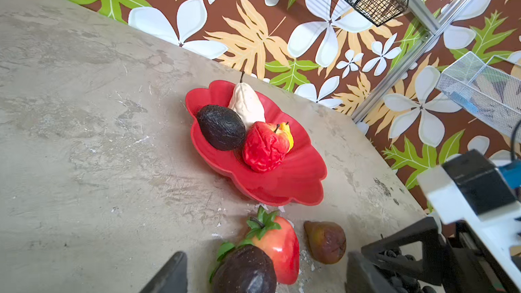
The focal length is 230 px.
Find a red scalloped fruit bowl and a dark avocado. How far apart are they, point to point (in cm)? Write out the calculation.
Red scalloped fruit bowl: pixel (292, 183), depth ≈ 38.9 cm
Dark avocado: pixel (219, 121), depth ≈ 33.0 cm
Offset in the image plane ≈ 14.7 cm
Depth offset = 38.9 - 33.0 = 5.9 cm
Total distance = √(offset in the image plane² + depth offset²) = √(14.7² + 5.9²) = 15.8 cm
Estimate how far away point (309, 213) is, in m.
0.38
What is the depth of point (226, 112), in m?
0.34
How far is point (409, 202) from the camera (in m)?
0.65
